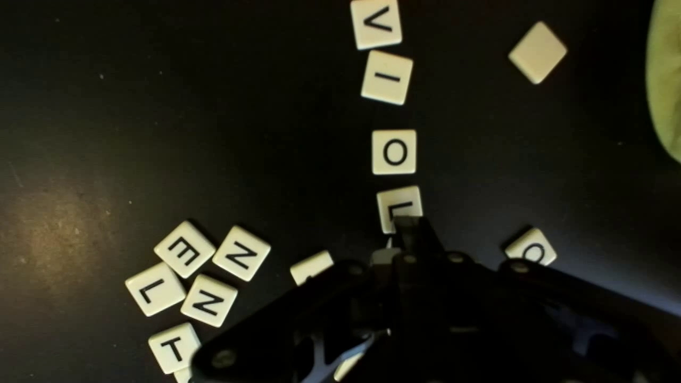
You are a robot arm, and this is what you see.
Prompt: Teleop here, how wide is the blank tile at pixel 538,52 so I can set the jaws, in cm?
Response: 2.1

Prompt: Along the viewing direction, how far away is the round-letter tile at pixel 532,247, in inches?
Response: 7.1

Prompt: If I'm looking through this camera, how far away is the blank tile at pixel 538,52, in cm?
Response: 16.6

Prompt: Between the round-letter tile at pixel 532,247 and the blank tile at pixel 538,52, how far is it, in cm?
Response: 8.6

